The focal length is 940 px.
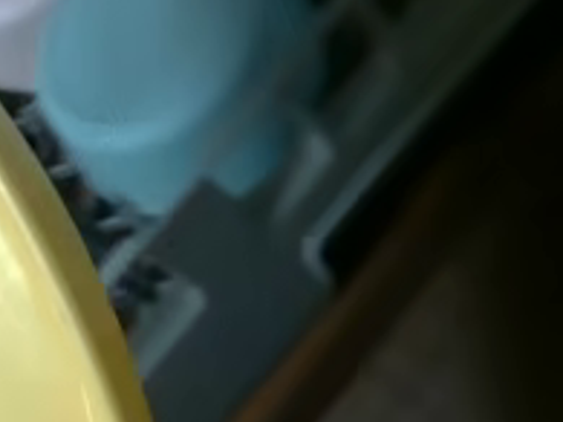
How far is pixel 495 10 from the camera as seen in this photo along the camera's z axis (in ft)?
1.172

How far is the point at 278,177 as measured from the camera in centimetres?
33.9

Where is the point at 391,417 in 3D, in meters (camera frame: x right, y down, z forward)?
(0.040, 0.076, 0.347)

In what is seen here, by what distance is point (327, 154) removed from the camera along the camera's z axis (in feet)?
1.128

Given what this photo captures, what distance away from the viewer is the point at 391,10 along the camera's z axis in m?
0.331

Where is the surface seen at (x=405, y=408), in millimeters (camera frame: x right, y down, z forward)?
(45, 73, 346)

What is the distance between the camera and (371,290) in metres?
0.371

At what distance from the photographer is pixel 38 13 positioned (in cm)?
40.9

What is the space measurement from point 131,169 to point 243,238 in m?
0.052

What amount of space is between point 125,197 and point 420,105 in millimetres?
117

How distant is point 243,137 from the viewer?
1.052 ft

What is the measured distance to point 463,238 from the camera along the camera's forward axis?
365 millimetres

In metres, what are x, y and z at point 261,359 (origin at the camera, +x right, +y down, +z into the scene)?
(-0.009, 0.059, 0.372)

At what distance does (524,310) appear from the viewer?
13.51 inches

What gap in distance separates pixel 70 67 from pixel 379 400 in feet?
0.572

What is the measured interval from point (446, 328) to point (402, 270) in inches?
1.17
